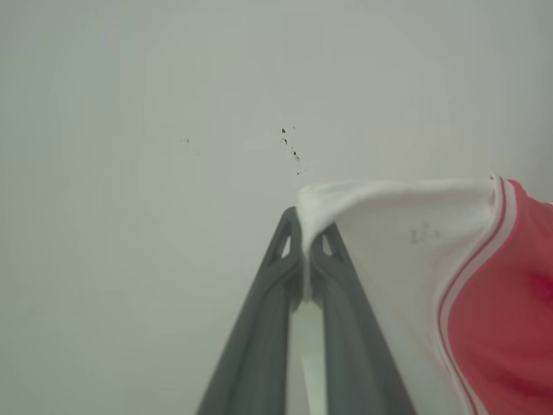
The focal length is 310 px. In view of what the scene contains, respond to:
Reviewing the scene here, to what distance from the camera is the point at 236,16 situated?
41.6 cm

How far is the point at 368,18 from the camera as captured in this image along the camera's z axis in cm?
46.0

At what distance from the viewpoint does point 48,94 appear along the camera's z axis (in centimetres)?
40.0

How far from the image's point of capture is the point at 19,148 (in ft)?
1.329

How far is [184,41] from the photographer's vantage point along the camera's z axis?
41.9cm

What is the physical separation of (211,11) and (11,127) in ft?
0.928

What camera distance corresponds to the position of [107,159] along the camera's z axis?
1.371 ft

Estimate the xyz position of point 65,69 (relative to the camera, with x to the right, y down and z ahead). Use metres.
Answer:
(-0.256, -0.169, 0.400)

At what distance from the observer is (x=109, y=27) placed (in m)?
0.401

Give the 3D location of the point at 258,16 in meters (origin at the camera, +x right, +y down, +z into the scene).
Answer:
(-0.025, -0.260, 0.417)

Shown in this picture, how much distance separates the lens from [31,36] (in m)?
0.391

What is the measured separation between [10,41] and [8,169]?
15.3 cm

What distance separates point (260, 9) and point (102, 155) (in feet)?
0.924

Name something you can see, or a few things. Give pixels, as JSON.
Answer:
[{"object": "plain pale wall", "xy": [107, 132]}]
